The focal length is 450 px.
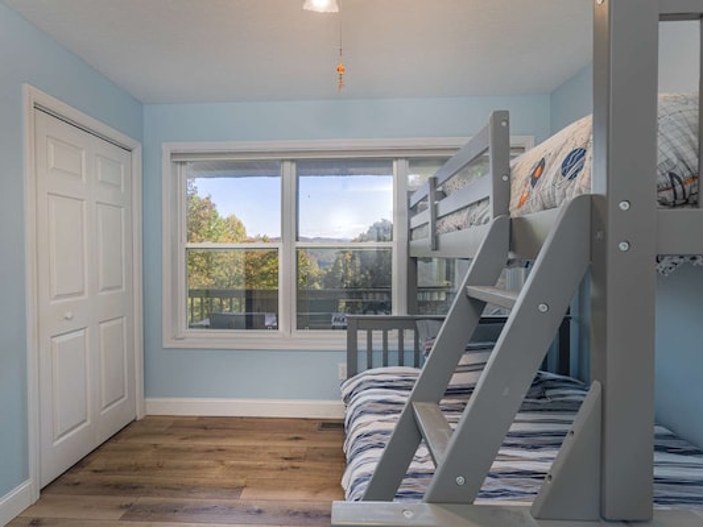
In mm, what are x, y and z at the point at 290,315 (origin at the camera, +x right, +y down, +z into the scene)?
(-460, 392, 3371)

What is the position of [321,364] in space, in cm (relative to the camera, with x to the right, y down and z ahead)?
(-23, 74, 330)

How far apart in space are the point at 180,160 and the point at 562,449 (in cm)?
318

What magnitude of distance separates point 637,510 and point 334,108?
2978mm

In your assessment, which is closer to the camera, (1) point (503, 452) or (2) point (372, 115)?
(1) point (503, 452)

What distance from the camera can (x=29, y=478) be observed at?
2.11 metres

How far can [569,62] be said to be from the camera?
107 inches

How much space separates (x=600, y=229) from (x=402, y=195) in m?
2.64

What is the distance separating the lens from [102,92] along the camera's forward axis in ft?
8.97

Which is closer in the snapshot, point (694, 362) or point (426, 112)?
point (694, 362)

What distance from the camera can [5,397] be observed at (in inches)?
77.5

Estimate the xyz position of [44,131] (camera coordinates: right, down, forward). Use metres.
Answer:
(-1.58, -0.68, 2.24)

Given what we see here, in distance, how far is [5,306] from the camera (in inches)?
77.7

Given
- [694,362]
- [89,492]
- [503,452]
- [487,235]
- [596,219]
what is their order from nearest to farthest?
[596,219] → [487,235] → [503,452] → [694,362] → [89,492]

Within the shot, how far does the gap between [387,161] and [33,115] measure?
2.20 meters

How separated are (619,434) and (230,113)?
3152 mm

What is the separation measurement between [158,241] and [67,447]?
146cm

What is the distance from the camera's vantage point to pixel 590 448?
720 millimetres

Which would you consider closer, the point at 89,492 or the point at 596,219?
the point at 596,219

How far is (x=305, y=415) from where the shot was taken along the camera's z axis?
327 centimetres

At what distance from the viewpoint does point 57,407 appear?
234 centimetres

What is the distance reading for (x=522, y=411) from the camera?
6.61ft

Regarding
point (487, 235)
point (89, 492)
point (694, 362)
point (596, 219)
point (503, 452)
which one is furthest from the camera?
point (89, 492)
